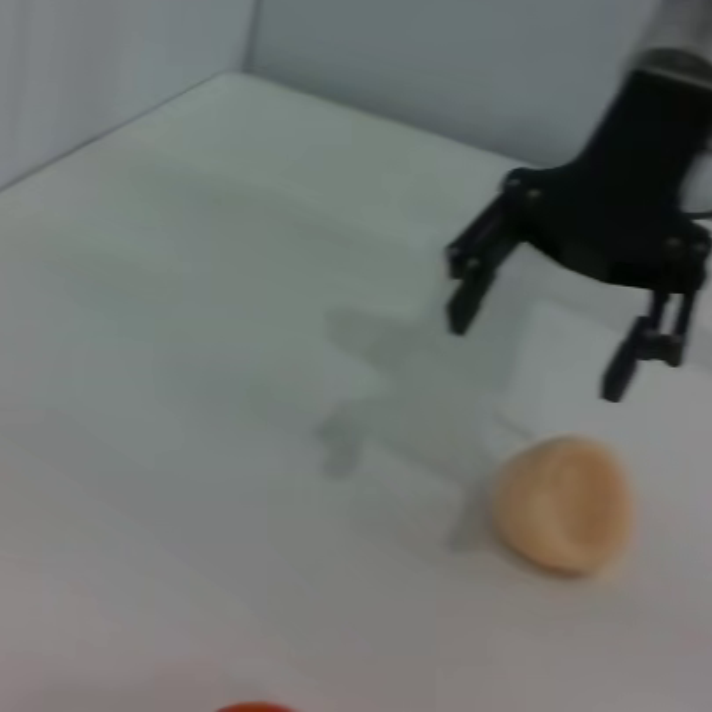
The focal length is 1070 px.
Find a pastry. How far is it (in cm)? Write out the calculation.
Pixel: (561, 505)
Endpoints: (489, 507), (632, 507)
Span in the image = 632 - 489 = 143 px
Physical span ~ 5.7 cm
Depth = focal length * physical span / span in the image = 1070 * 5.7 / 143 = 42.7 cm
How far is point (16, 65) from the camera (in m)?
0.61
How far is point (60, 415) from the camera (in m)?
0.47
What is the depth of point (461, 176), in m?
0.83
